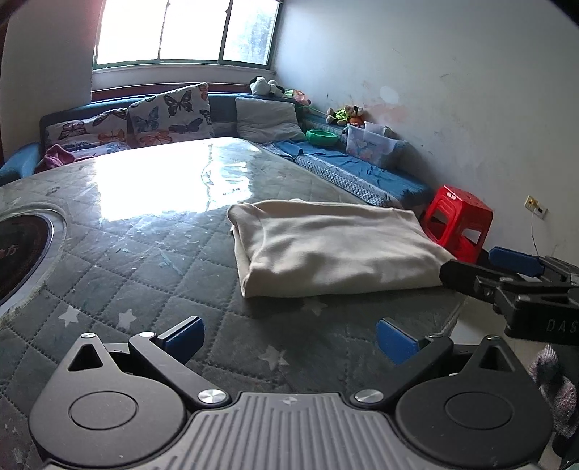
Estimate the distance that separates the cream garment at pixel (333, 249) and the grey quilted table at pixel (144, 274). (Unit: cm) 19.9 cm
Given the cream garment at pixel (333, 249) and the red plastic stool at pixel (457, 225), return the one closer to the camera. the cream garment
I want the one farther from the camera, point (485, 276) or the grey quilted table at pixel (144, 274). the grey quilted table at pixel (144, 274)
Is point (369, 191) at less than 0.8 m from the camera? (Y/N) N
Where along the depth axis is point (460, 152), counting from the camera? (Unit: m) 1.583 m
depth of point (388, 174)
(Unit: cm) 179.0 cm
